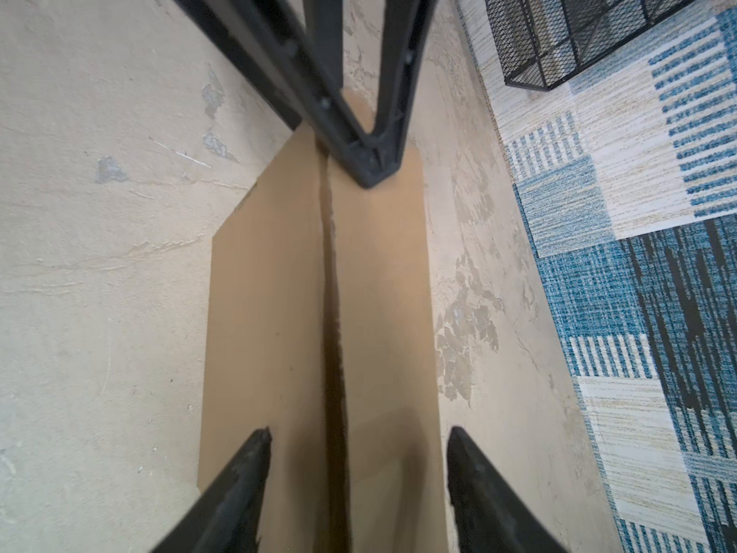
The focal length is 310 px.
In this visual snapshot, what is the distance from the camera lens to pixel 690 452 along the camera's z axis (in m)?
0.492

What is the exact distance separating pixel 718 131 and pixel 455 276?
35.8cm

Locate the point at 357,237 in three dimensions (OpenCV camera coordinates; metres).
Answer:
(-0.004, -0.011, 0.095)

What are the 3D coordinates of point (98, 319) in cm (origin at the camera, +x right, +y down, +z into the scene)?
(-15.5, 2.3, 17.3)

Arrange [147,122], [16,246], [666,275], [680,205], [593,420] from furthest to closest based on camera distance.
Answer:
[593,420], [666,275], [680,205], [147,122], [16,246]

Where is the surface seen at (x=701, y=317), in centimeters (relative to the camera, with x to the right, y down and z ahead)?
(45.8, 5.3, 44.5)

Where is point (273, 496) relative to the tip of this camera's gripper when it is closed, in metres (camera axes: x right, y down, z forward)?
(-0.027, 0.017, 0.005)

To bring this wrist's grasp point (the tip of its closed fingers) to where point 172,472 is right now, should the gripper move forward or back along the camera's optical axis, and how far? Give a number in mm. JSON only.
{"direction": "forward", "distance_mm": 89}

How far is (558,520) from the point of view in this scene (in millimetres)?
441

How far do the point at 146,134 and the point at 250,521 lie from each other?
0.226 m

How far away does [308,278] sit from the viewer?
0.095 m

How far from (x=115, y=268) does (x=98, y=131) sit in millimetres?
82

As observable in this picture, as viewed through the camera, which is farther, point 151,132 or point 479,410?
point 479,410

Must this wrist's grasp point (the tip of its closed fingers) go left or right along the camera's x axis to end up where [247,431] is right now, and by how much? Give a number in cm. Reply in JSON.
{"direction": "left", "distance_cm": 4.5}

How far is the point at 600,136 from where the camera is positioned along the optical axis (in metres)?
0.467

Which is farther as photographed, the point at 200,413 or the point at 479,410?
the point at 479,410

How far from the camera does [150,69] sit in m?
0.210

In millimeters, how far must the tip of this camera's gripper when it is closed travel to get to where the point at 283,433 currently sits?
24

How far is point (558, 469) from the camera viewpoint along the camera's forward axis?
46.4cm

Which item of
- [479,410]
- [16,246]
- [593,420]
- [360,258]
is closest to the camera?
[360,258]

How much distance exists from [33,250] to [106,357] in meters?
0.066

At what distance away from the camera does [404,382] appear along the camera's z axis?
0.097 m

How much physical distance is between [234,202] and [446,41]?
1.419ft

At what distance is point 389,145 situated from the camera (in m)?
0.096

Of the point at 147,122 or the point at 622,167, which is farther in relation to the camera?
the point at 622,167

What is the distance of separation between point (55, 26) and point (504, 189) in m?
0.525

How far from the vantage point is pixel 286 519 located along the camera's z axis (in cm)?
9.4
